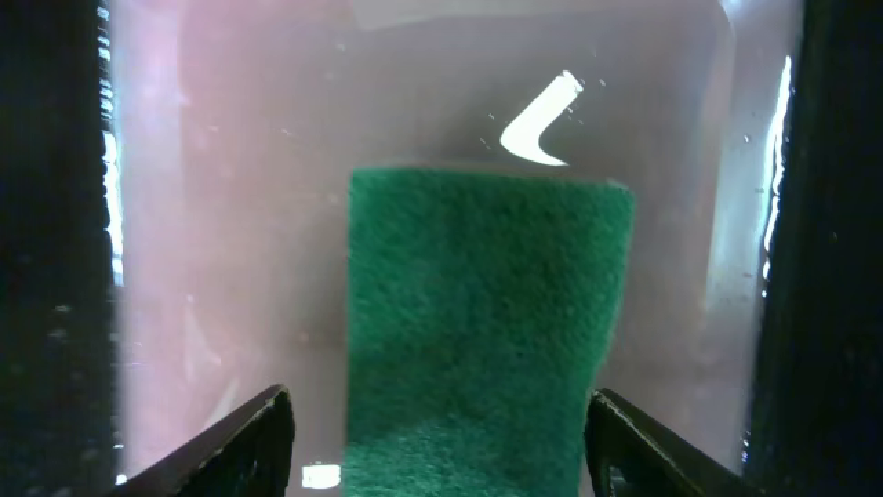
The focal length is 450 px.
Move the end effector until it points at the green sponge — how far in each direction, sideways and vertical?
Right by 1.0cm, up by 3.4cm.
What is the projected distance from the fingertips to the green sponge along the approach direction?
Approximately 0.7cm.
